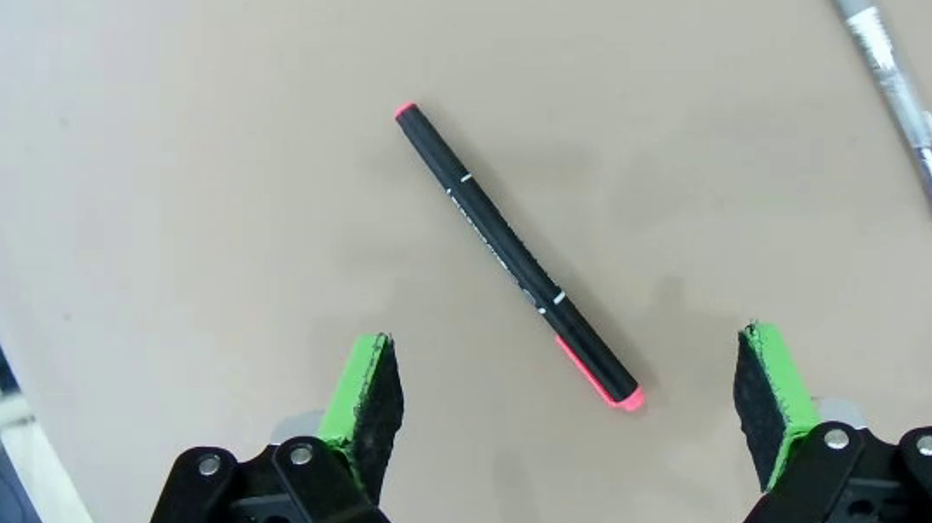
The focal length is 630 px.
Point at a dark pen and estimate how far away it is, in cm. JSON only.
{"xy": [510, 250], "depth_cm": 20.8}
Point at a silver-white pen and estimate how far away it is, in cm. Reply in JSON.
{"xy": [877, 63], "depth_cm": 19.8}
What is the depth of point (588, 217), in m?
0.215
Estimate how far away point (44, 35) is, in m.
0.234
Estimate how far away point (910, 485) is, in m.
0.083
